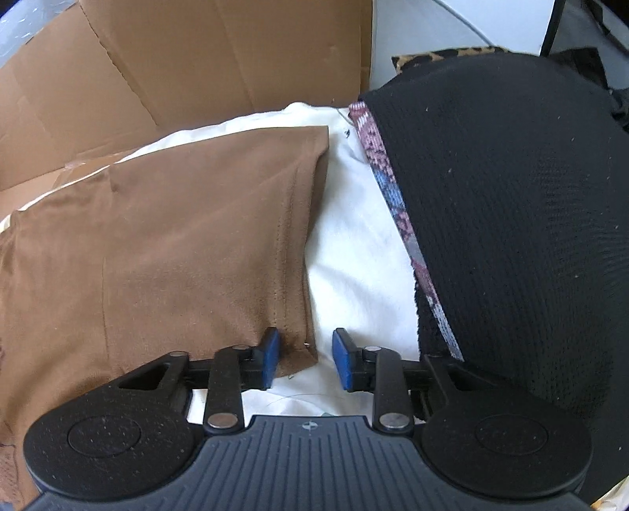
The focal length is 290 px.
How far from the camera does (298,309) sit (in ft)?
0.522

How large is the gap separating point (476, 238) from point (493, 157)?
0.036 meters

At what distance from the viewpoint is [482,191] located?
9.4cm

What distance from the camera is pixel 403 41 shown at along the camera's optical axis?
20.3cm

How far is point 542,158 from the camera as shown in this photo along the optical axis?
3.41 inches

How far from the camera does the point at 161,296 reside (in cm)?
15.6

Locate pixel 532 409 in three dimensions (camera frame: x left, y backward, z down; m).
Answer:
(-0.053, -0.050, 0.035)

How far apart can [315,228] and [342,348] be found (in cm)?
9.8

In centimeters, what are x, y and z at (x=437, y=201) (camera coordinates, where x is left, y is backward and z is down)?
(-4.6, -10.1, -2.4)

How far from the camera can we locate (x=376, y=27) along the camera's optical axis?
0.626 feet

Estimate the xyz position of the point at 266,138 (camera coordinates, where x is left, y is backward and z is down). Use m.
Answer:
(0.039, -0.219, -0.103)

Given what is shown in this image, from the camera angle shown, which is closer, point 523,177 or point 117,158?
point 523,177

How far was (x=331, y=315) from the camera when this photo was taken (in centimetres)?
16.1

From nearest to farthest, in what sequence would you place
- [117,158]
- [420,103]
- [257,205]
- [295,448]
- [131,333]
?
[295,448], [420,103], [131,333], [257,205], [117,158]

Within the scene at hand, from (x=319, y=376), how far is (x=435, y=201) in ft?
0.305

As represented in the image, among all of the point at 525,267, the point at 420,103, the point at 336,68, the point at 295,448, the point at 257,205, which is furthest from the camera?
the point at 336,68

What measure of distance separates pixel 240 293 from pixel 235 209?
6.8 cm

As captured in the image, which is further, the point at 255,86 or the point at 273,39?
the point at 255,86

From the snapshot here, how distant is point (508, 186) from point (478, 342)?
0.059 metres

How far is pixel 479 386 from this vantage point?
2.73 inches

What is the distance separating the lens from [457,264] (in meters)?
0.096

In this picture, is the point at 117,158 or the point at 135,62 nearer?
the point at 135,62
